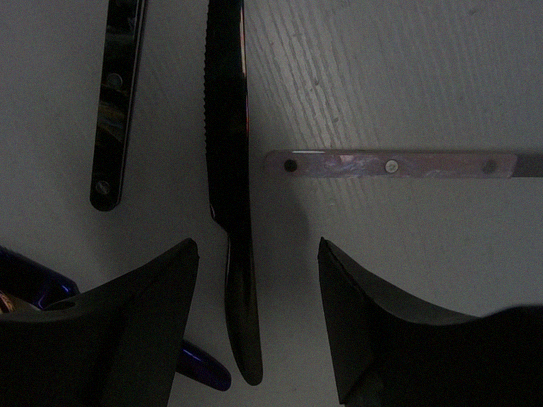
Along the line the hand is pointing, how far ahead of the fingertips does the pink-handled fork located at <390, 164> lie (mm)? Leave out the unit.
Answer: 30
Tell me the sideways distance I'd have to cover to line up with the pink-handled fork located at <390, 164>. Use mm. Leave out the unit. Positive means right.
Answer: 61
